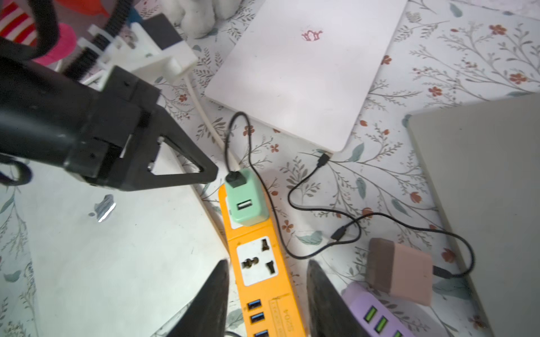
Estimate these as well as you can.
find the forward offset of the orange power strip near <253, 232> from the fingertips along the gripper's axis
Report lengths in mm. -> 79 millimeters
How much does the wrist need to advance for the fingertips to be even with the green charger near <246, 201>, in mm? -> 63 millimeters
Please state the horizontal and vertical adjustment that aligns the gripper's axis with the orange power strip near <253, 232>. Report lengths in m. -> Left: 0.015 meters / down: 0.053 meters
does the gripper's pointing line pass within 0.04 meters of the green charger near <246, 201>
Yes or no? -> Yes
